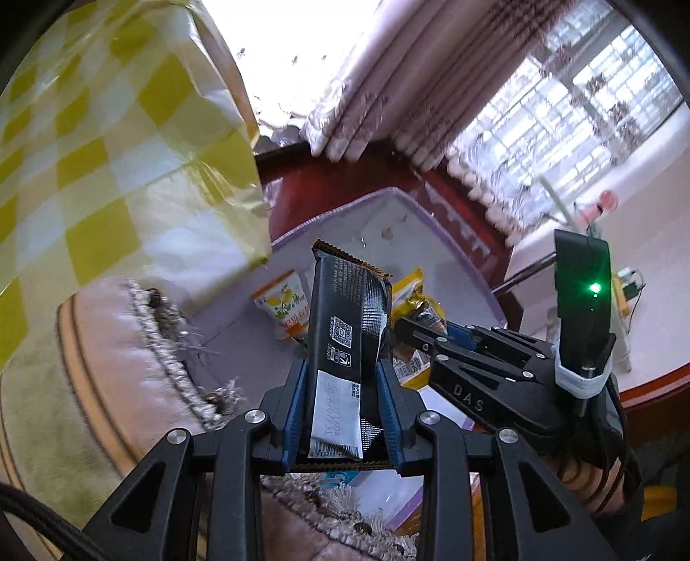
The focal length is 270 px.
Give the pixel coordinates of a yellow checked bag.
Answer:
(108,151)

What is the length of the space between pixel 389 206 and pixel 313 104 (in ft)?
2.83

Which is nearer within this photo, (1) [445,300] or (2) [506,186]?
(1) [445,300]

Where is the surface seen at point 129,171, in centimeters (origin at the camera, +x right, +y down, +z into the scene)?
(-16.7, -9.8, 14.3)

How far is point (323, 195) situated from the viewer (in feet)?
3.54

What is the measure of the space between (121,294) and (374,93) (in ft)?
3.36

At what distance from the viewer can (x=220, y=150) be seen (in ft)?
0.58

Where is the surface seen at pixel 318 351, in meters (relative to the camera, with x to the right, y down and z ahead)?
(-0.009, 0.022, 0.102)

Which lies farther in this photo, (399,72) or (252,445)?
(399,72)

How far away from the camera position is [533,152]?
1.03 metres

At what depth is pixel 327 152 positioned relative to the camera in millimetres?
1035

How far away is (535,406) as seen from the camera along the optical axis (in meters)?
0.08

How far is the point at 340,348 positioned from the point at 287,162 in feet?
3.76

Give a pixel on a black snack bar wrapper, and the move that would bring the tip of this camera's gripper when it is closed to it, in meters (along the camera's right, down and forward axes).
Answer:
(345,328), offset (0.002, -0.021, -0.015)

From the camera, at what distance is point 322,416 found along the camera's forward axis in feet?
0.28

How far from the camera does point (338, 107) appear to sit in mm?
815

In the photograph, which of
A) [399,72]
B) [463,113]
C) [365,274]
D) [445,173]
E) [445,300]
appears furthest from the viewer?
[445,173]

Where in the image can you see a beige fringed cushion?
[129,367]

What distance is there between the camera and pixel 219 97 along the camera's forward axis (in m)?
0.16

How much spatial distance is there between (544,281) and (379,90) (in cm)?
103.7
